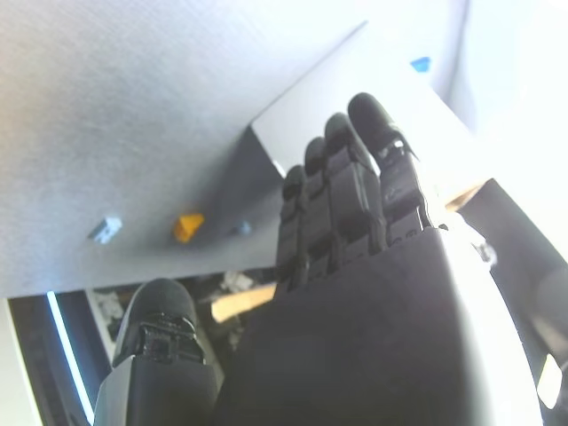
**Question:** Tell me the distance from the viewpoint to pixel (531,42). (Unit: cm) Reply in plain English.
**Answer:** From where the picture was taken, pixel (531,42) is about 27.6 cm away.

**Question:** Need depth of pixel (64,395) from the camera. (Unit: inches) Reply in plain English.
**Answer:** Pixel (64,395) sits 19.1 in from the camera.

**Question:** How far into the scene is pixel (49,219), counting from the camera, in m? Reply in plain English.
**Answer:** In this image, the depth of pixel (49,219) is roughly 0.264 m.

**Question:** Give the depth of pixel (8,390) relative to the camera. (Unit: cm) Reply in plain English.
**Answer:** Pixel (8,390) has a depth from the camera of 43.7 cm.

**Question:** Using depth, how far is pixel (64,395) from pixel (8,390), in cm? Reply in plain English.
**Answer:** The distance of pixel (64,395) from pixel (8,390) is about 7.9 cm.

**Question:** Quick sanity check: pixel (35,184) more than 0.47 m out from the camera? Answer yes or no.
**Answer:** No

